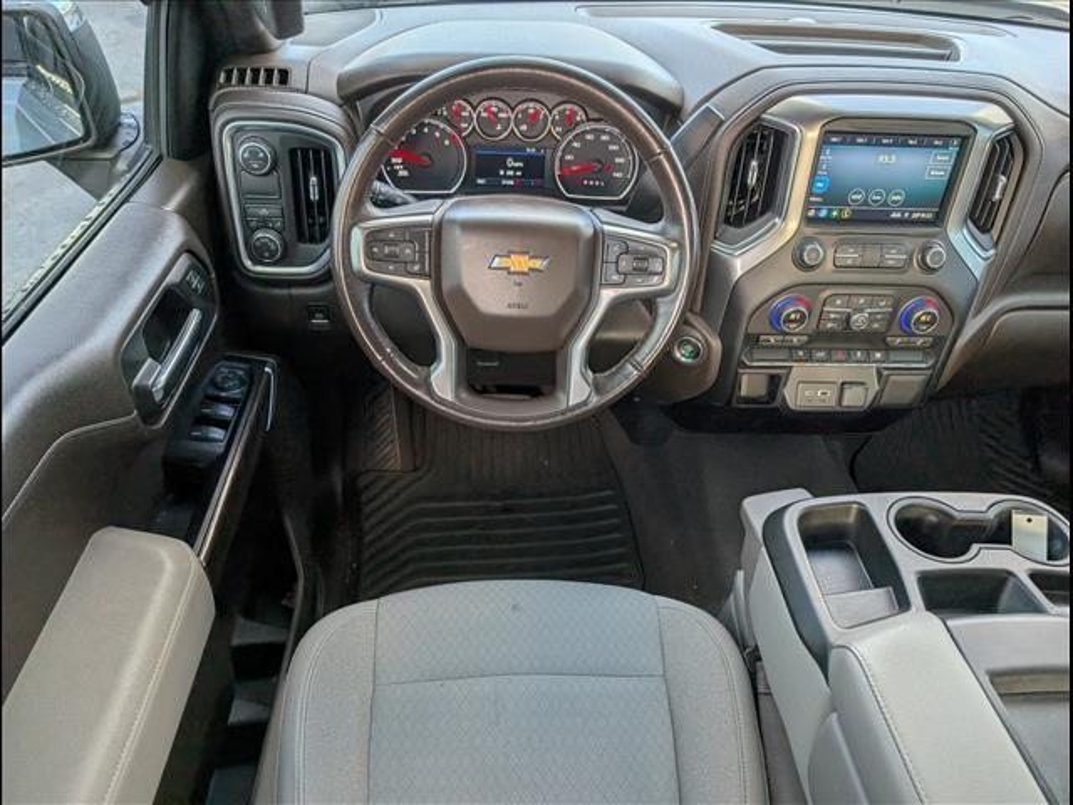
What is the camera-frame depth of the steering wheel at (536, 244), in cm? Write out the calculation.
Edges: (515, 58), (515, 430)
True size across the view ≈ 39.8 cm
Size in the image = 430 − 58 = 372 px
Focal length ≈ 740 px
Depth = focal length × true size / size in the image = 740 × 39.8 / 372 = 79.2 cm
